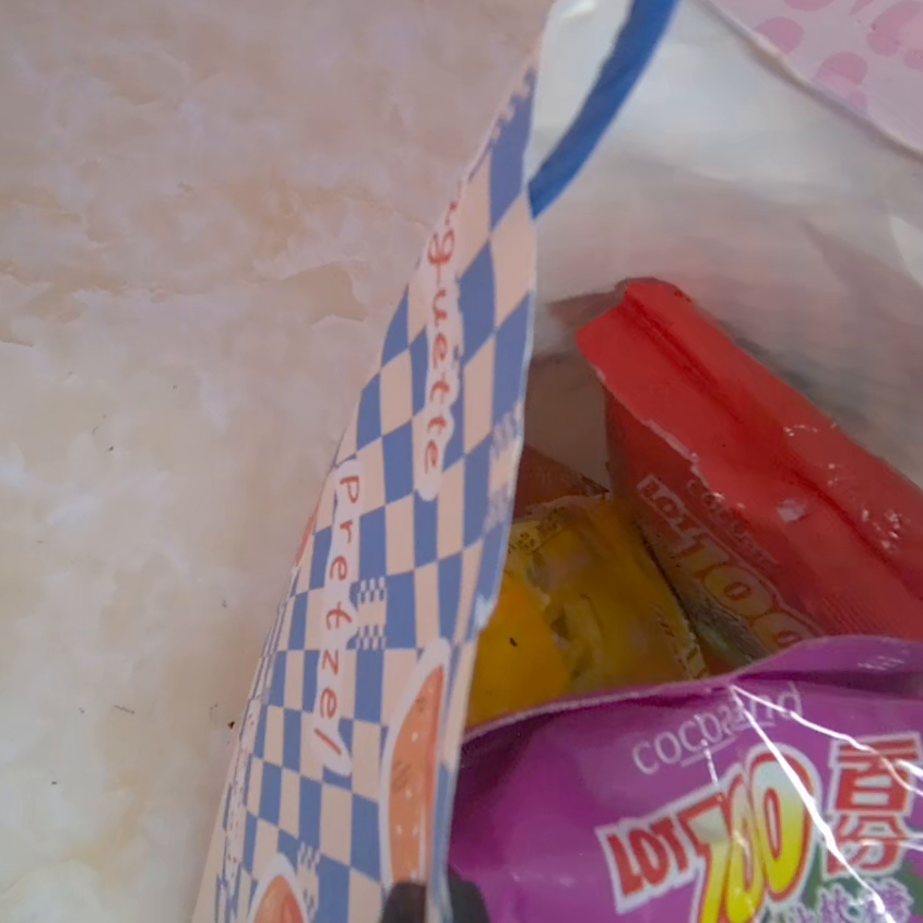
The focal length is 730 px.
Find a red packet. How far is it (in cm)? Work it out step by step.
Pixel: (802, 497)
Edge pixels: (708, 634), (861, 447)
Apparent size = √((861 − 708)² + (634 − 447)²) = 242 px
True size ≈ 6.8 cm
Distance from the camera = focal length × true size / apparent size = 730 × 6.8 / 242 = 20.5 cm
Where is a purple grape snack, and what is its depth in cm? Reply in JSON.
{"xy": [768, 873], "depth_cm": 13.8}
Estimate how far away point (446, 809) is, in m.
0.083
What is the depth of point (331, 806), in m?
0.113
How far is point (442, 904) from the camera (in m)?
0.084
